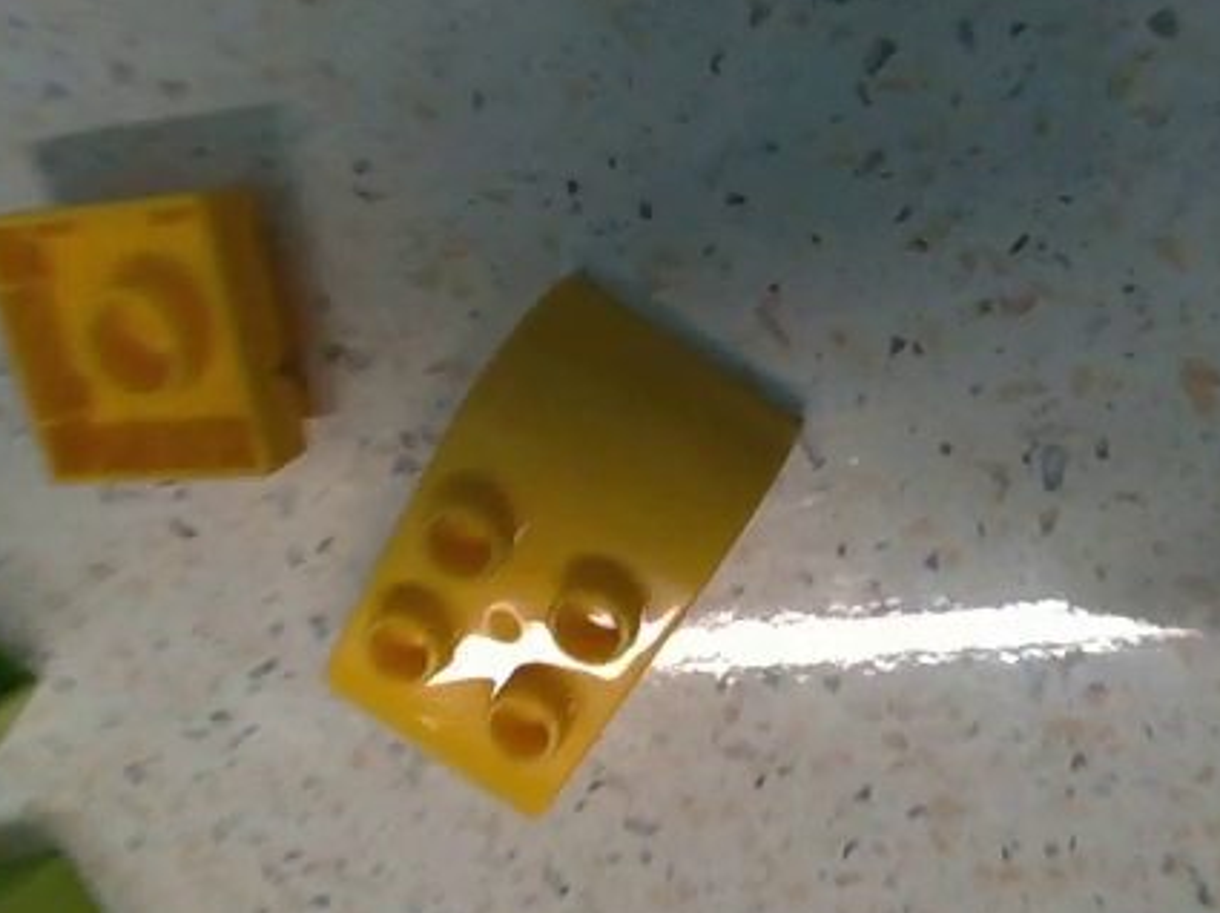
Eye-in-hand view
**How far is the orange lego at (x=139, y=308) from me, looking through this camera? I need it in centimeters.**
Around 12.9 centimeters.

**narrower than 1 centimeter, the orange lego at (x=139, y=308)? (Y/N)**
N.

